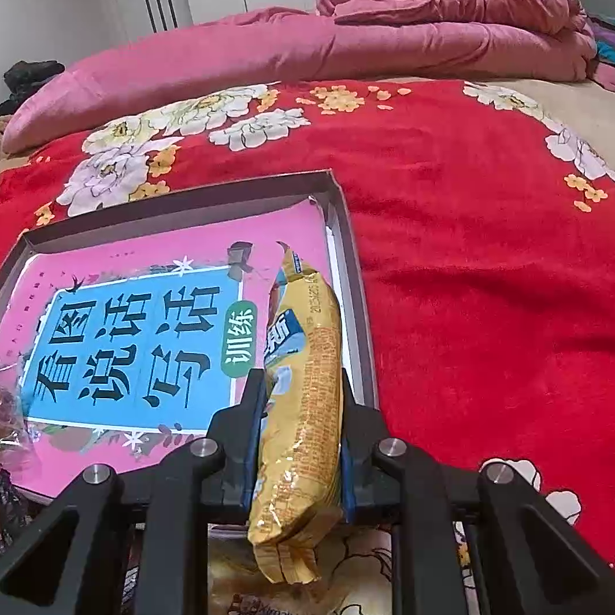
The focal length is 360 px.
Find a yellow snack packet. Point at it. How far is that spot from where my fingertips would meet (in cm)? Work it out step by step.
Where the fingertips would meet: at (302, 385), depth ≈ 12.9 cm
Yellow snack packet: at (295, 500), depth ≈ 6.6 cm
Ahead = object depth - fingertip depth = 6.6 - 12.9 = -6.3 cm
Right of the fingertips ≈ -0.2 cm
Down from the fingertips ≈ 0.8 cm
Straight-line distance = sqrt(ahead^2 + right^2 + down^2) = sqrt((-6.3)^2 + (-0.2)^2 + 0.8^2) = 6.4 cm
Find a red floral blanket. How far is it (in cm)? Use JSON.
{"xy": [545, 333], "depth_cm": 17.2}
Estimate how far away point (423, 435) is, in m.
0.145
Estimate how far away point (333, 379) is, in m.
0.095
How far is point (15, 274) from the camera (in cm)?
25.6
